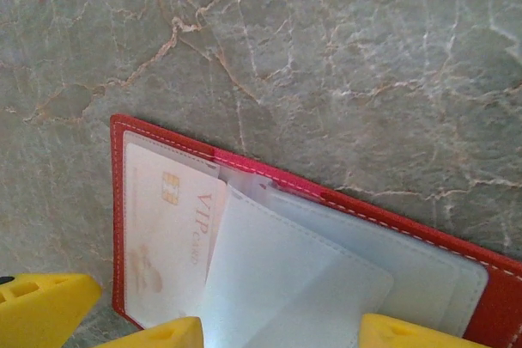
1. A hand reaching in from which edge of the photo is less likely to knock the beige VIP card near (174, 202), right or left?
right
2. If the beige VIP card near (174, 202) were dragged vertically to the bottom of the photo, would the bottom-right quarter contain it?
no
